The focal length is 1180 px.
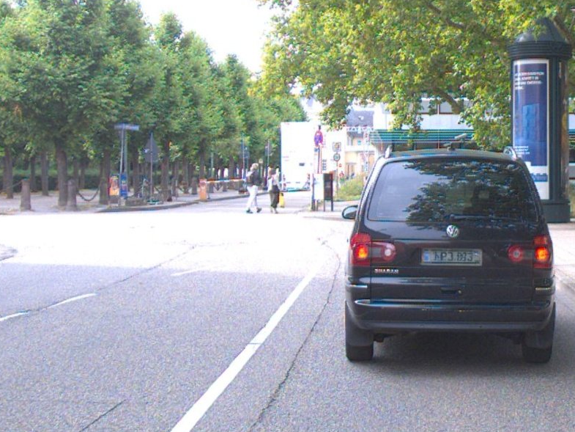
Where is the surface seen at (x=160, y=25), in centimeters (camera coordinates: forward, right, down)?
(7037, -733, -1059)

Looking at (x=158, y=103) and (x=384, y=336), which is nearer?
(x=384, y=336)

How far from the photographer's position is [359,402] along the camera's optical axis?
8.27 meters

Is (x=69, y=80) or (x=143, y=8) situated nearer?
(x=69, y=80)

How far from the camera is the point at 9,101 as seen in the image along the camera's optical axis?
47884 mm

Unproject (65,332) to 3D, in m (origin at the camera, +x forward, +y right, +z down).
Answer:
(11.66, -2.08, 1.05)

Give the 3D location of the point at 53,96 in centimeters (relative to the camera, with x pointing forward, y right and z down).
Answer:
(4775, -906, -447)

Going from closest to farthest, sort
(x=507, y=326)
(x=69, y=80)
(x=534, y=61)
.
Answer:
(x=507, y=326) → (x=534, y=61) → (x=69, y=80)

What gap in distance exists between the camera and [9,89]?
47727 mm

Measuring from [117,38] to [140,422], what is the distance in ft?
167

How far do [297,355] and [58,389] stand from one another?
2321 mm

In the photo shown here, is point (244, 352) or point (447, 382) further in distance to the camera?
point (244, 352)

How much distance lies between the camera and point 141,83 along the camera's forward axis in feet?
183

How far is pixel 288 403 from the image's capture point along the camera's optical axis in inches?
325

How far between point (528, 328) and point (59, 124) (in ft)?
140

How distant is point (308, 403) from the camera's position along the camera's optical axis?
8.24 meters

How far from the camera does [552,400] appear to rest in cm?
823

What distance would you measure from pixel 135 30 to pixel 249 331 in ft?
152

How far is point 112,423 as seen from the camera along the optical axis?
24.8 ft

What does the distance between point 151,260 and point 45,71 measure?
28.1m

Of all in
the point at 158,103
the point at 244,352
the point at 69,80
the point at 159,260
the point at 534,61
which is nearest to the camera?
the point at 244,352

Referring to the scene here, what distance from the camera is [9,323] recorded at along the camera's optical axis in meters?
12.3

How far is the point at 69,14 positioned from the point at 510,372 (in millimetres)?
41873
